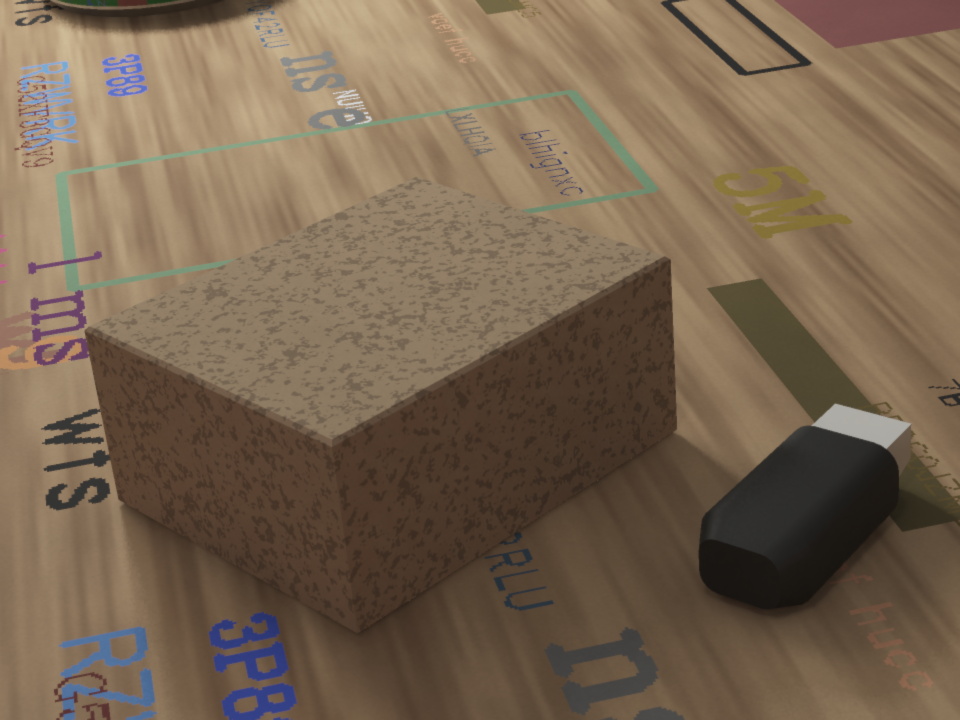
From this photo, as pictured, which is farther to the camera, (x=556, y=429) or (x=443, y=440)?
(x=556, y=429)

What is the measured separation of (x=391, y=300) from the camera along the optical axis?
0.360 m

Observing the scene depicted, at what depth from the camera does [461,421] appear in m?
0.337

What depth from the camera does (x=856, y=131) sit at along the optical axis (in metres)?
0.517

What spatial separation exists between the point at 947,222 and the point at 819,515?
0.156 meters

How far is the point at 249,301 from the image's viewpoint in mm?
364

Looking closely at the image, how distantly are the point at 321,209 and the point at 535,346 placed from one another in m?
0.166

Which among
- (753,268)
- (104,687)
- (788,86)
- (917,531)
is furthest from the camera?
(788,86)

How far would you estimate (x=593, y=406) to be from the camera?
36.3 centimetres

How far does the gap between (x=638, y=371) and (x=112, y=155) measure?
0.230 meters

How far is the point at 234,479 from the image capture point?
34.3 cm

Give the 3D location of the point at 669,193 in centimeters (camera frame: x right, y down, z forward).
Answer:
(4.8, -4.3, 49.1)

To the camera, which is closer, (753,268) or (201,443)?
(201,443)

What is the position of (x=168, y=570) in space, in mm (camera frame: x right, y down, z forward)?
(-58, 39, 357)

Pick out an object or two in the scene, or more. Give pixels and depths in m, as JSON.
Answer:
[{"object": "plug", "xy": [804, 509], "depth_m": 0.329}]

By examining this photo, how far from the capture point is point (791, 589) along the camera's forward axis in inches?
12.77

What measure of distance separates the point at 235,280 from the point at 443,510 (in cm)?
6.7

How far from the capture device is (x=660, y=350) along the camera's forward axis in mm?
373
